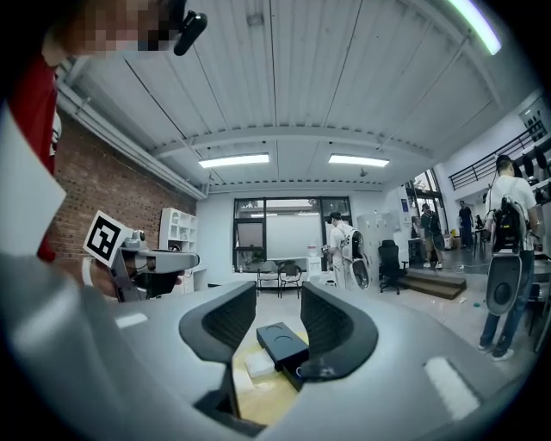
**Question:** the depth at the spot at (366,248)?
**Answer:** 2.72 metres.

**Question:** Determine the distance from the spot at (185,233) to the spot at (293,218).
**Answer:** 2.83 metres.

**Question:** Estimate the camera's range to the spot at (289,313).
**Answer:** 1.84 metres.

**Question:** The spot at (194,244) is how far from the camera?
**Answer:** 2.90 metres.

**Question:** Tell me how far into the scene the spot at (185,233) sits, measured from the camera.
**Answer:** 2.67 metres.

